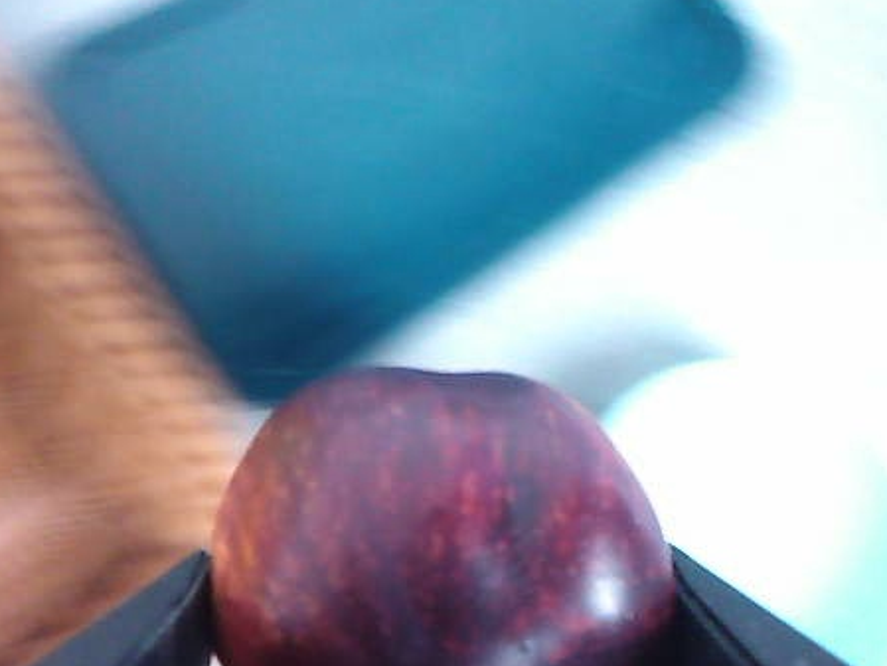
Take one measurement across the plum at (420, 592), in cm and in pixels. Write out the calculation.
Real size ≈ 5.3 cm
Edges: (216, 592), (674, 592)
Apparent size = 674 - 216 = 458 px
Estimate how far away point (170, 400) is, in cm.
24.9
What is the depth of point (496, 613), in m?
0.091
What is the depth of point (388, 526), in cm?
9.4
